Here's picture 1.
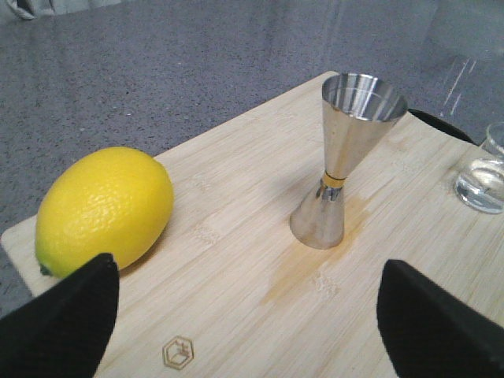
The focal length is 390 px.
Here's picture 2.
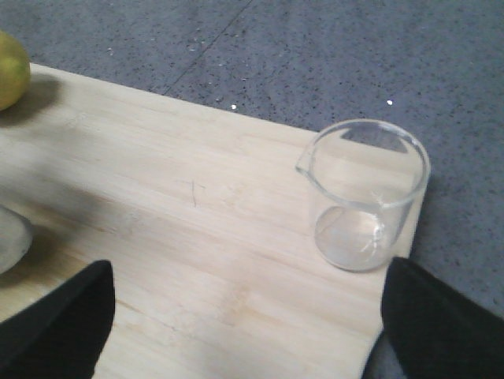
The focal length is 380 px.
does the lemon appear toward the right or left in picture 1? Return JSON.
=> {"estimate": "left"}
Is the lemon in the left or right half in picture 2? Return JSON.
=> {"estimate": "left"}
